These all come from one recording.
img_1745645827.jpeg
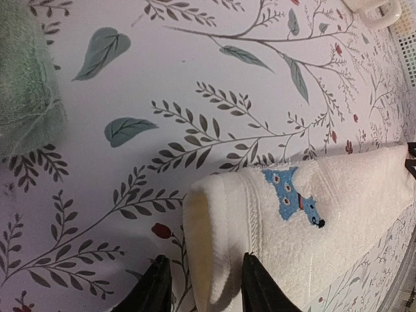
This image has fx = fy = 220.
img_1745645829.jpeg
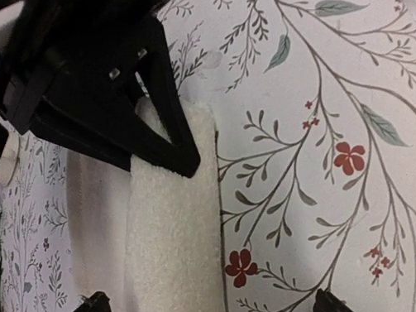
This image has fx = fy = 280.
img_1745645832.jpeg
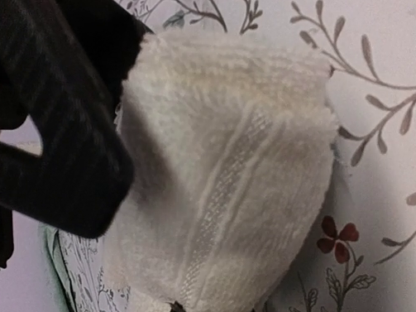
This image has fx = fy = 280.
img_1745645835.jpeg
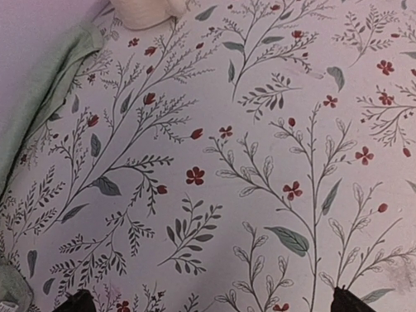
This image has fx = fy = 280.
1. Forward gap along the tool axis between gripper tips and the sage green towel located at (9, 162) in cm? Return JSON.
{"result_cm": 20.8}
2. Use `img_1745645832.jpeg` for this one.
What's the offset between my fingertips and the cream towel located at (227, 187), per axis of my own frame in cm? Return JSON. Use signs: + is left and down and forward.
{"left_cm": -0.3, "down_cm": -5.5, "forward_cm": -0.7}
